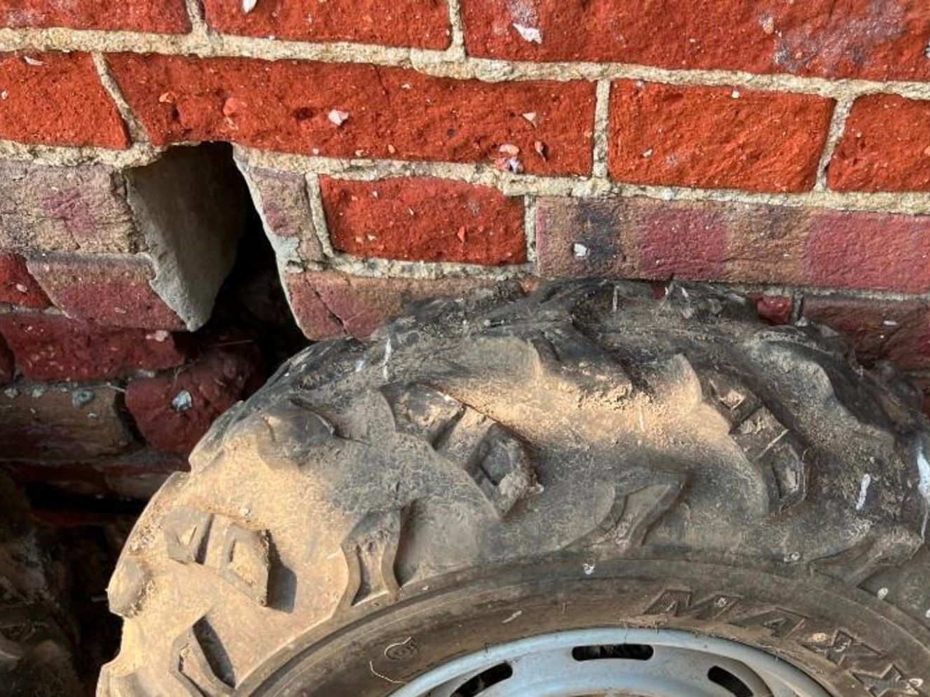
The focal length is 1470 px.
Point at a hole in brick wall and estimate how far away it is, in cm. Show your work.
Location: (257, 296)
Endpoints: (231, 154), (273, 371)
Size in pixels = sqrt((273 - 231)^2 + (371 - 154)^2) = 221 px
Real size ≈ 14.0 cm
Depth = focal length * real size / size in pixels = 1470 * 14.0 / 221 = 93.1 cm
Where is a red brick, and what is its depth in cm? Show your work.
Location: (362, 110)
Endpoints: (120, 86), (590, 130)
Size in pixels = sqrt((590 - 120)^2 + (130 - 86)^2) = 472 px
Real size ≈ 23.5 cm
Depth = focal length * real size / size in pixels = 1470 * 23.5 / 472 = 73.2 cm
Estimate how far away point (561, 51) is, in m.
0.705
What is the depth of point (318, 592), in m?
0.688
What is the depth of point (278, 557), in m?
0.689
